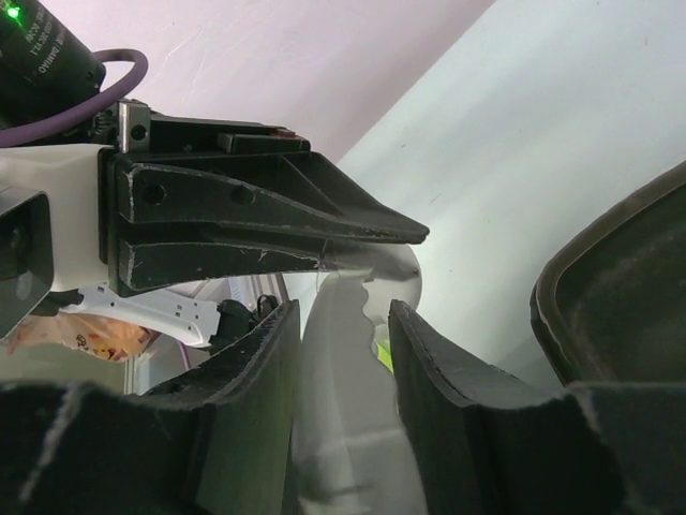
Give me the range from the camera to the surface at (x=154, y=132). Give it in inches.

Approx. 6.7 in.

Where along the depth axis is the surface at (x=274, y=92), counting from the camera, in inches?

Approx. 29.0 in.

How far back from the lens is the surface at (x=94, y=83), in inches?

Approx. 7.8 in.

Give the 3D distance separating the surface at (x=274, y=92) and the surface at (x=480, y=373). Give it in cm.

Approx. 74.5 cm.

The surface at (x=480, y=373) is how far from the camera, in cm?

Approx. 8.2 cm.

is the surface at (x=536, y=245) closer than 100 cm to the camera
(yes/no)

Yes.

